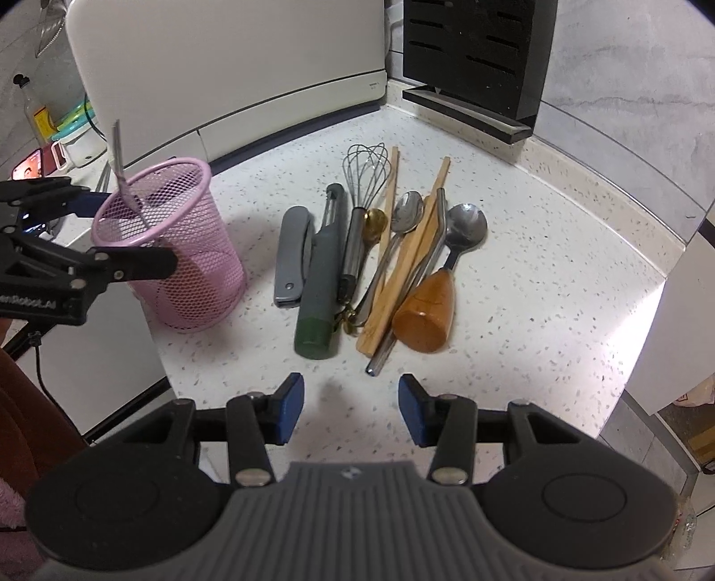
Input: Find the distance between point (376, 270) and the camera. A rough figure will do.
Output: The depth of point (376, 270) is 25 cm.
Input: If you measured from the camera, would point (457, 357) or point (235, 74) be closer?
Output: Checking point (457, 357) against point (235, 74), the one with less depth is point (457, 357).
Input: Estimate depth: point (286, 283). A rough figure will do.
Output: From the viewpoint of this photo, point (286, 283) is 23 cm away.
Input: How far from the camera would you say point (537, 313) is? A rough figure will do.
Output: The picture puts point (537, 313) at a depth of 22 cm.
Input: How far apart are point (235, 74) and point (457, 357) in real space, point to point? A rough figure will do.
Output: The actual distance between point (235, 74) and point (457, 357) is close to 34 cm.
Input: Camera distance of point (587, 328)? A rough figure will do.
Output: The camera sees point (587, 328) at a depth of 21 cm.
